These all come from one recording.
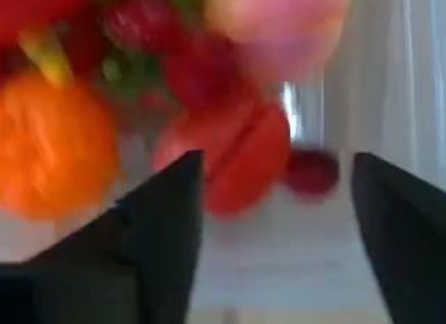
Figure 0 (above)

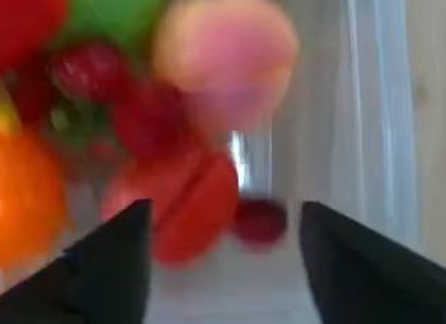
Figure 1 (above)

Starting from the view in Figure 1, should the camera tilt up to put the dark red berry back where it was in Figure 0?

No

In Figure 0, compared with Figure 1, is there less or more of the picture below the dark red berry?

More

